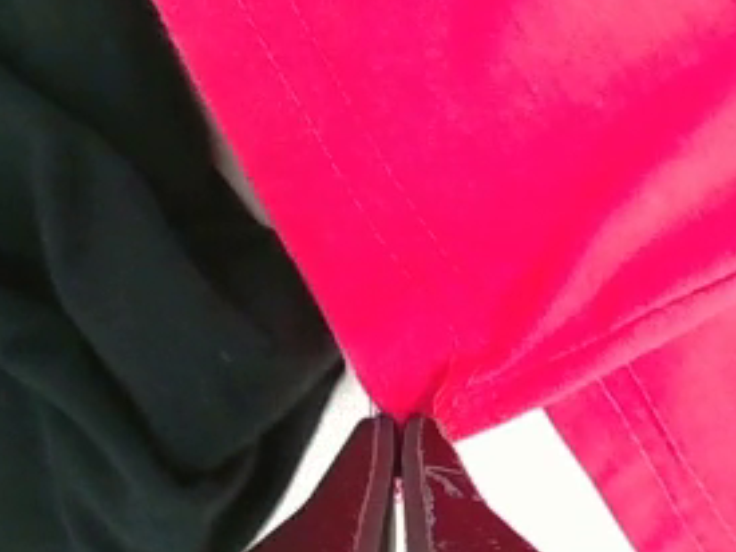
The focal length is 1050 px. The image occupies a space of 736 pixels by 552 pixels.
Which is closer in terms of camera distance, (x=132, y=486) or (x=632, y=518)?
(x=132, y=486)

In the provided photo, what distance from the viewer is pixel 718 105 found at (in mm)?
144

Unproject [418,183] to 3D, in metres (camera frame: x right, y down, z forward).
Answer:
(0.007, -0.013, 0.153)

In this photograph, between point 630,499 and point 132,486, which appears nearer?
point 132,486

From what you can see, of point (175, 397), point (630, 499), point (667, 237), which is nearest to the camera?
point (667, 237)

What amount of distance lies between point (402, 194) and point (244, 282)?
32 mm

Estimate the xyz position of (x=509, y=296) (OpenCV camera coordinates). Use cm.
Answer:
(2.0, 0.3, 14.7)

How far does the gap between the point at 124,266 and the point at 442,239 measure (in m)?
0.053

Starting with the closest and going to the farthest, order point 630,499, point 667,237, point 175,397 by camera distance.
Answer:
point 667,237, point 175,397, point 630,499

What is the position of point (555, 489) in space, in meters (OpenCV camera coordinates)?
(0.035, 0.040, 0.194)

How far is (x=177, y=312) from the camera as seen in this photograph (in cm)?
16.6

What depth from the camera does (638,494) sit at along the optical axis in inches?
7.43

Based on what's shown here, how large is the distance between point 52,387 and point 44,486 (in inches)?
0.91

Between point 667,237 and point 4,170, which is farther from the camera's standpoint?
point 4,170

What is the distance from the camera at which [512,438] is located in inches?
7.55

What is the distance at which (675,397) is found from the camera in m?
0.179

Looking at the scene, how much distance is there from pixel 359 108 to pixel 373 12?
0.014 metres

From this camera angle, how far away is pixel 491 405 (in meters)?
0.143

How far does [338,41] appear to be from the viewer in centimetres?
15.4

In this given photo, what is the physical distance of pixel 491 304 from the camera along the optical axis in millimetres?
147

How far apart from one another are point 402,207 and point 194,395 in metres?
0.044

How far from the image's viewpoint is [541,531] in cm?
19.9
